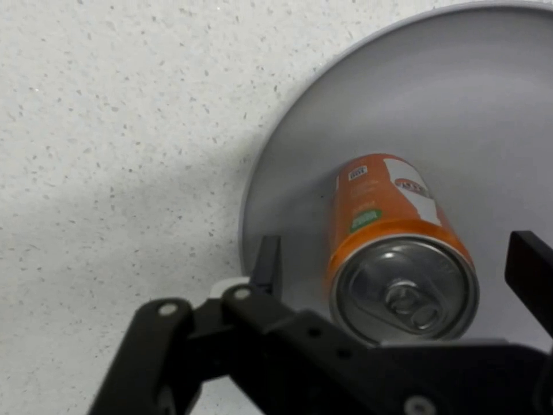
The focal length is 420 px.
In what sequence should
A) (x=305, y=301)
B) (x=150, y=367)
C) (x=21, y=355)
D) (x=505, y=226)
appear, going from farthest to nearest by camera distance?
(x=21, y=355)
(x=305, y=301)
(x=505, y=226)
(x=150, y=367)

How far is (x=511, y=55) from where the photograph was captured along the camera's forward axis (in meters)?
0.206

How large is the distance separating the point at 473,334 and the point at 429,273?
16.6 centimetres

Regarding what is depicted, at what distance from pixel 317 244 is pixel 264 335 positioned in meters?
0.167

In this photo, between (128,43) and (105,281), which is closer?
(128,43)

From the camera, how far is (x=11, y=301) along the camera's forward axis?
30.1 cm

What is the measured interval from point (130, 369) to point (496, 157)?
21.7 cm

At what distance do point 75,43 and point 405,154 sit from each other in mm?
186

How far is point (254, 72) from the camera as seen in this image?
0.742ft

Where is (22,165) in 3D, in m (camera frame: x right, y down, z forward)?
(-0.147, -0.025, 0.261)

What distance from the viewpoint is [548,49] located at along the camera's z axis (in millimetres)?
202

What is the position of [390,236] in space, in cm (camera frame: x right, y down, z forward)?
(3.9, 1.0, 14.1)

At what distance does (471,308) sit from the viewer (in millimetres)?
147

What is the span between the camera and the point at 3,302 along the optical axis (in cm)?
30.2

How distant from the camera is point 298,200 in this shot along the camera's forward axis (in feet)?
0.814

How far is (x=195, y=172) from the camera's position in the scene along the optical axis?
0.827ft

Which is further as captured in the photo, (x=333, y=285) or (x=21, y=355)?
(x=21, y=355)

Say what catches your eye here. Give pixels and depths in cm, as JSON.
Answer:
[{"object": "can", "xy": [381, 196], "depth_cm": 16.9}, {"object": "plate", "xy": [519, 114], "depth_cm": 21.7}]
